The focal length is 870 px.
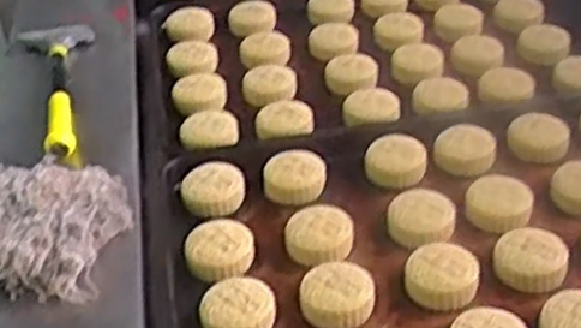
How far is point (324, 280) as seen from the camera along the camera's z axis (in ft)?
2.629

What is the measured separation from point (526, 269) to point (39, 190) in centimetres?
47.4

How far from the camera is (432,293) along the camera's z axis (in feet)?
2.625

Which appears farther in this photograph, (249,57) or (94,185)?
(249,57)

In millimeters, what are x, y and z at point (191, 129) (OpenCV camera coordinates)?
(-117, -41, 1026)

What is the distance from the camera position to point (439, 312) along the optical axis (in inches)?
31.72

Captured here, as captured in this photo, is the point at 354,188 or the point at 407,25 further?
the point at 407,25

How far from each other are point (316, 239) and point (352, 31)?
426mm

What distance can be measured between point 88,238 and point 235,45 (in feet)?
1.571

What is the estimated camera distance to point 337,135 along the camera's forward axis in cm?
101.3

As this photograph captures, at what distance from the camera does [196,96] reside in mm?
1093

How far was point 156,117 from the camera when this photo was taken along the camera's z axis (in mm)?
1052

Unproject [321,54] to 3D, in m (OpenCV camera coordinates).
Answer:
(0.043, -0.154, 1.216)

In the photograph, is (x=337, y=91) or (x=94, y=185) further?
(x=337, y=91)

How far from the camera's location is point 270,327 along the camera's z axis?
78.2cm

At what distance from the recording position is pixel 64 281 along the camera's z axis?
80.3 cm

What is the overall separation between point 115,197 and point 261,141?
21.2cm

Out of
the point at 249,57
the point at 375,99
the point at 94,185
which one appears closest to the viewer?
the point at 94,185

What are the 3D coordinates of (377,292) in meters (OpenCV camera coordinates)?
(0.084, 0.123, 0.833)

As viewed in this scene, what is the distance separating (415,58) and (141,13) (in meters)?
0.452

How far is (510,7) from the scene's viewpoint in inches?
49.08

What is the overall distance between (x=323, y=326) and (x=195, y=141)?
31.5cm

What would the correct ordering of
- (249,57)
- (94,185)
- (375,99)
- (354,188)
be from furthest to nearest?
(249,57) → (375,99) → (354,188) → (94,185)
